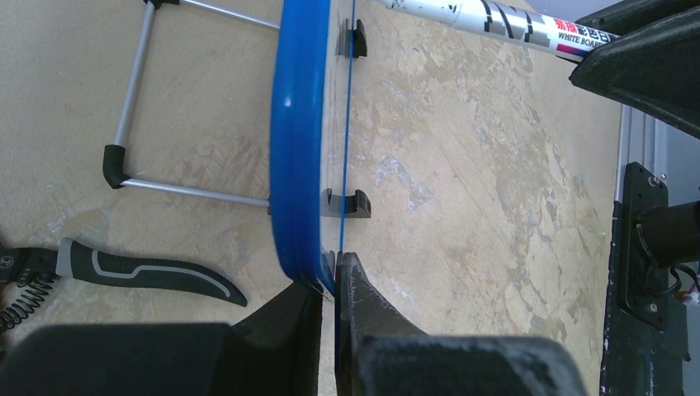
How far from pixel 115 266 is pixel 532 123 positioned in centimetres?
41.4

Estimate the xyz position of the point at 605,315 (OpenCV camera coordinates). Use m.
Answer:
(0.260, 0.119, 0.365)

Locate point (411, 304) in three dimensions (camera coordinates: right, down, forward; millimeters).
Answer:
(43, 80, 275)

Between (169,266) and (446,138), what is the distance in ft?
0.843

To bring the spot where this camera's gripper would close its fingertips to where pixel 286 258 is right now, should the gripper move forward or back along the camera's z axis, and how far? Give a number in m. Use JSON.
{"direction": "back", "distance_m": 0.060}

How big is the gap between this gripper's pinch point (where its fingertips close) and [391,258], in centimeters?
13.8

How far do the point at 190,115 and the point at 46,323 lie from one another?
14.7cm

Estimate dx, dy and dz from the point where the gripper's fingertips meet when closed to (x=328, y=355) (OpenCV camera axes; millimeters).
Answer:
(-10, 80, 92)

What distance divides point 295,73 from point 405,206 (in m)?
0.234

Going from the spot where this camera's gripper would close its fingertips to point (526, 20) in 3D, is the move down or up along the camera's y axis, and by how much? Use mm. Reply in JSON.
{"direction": "up", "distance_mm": 81}

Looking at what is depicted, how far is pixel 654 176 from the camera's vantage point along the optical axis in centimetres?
45.6

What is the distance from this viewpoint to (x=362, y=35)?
11.71 inches

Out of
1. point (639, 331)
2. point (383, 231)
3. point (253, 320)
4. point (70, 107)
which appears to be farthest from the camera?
point (639, 331)

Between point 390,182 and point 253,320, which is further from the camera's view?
point 390,182

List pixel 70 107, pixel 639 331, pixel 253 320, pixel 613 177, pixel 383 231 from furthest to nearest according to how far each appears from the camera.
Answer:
pixel 613 177
pixel 639 331
pixel 383 231
pixel 70 107
pixel 253 320

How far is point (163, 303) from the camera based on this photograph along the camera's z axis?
20.8 centimetres

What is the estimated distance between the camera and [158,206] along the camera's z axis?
222 millimetres

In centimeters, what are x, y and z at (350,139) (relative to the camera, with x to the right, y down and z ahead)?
(-0.4, -5.1, 29.4)

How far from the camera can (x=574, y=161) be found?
417mm

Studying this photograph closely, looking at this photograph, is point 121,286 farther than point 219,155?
No

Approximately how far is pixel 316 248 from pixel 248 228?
16.7 cm

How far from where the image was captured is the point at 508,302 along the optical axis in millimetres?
316

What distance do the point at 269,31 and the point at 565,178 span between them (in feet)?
1.142

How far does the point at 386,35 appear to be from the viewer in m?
0.346

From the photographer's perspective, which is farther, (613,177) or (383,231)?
(613,177)

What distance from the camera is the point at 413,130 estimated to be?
1.066 ft

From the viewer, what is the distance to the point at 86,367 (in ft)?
0.102
